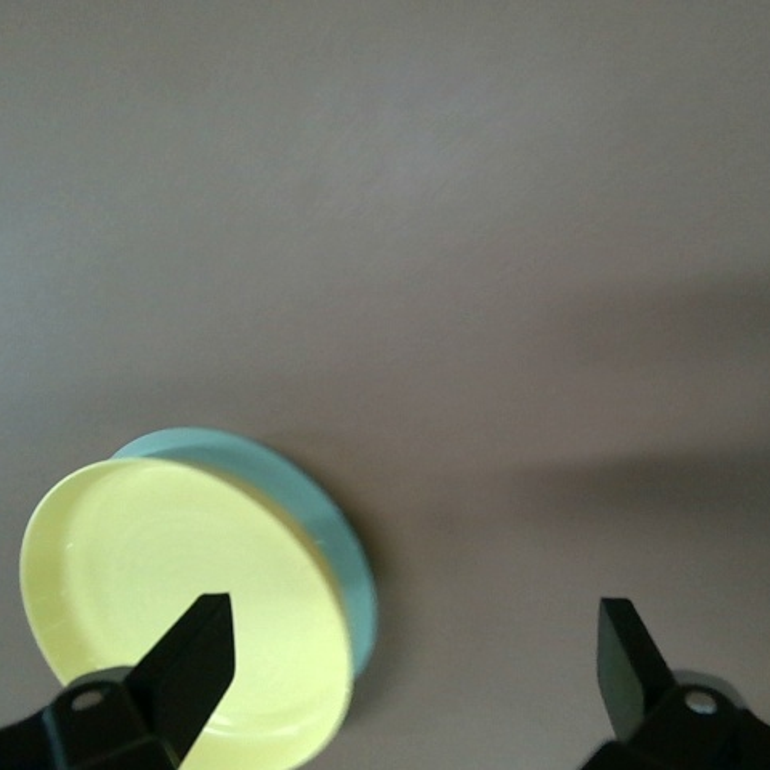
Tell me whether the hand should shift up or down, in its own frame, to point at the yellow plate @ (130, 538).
down
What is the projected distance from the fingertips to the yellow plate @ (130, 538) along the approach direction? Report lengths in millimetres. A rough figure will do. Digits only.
160
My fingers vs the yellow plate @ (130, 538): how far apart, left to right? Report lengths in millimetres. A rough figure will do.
164 to the left
